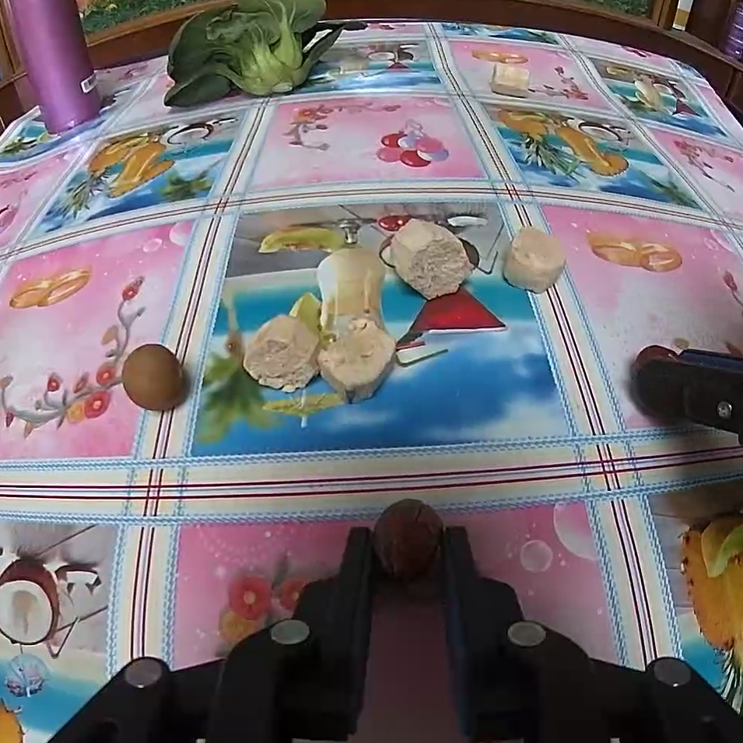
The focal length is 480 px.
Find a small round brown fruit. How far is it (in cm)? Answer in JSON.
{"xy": [407, 561], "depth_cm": 11.5}
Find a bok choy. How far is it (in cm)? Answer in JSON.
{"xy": [254, 43], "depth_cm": 24.5}
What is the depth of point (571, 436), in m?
0.15
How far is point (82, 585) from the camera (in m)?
0.12
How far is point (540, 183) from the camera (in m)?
0.23
